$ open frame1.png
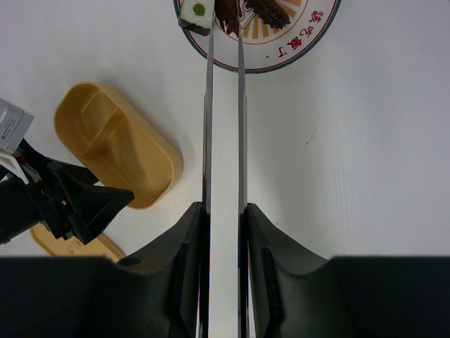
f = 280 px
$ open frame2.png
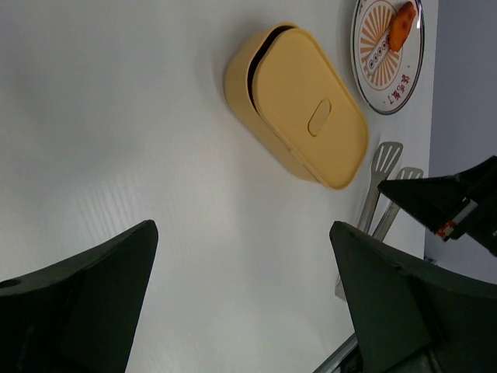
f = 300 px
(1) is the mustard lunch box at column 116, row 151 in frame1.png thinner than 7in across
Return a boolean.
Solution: true
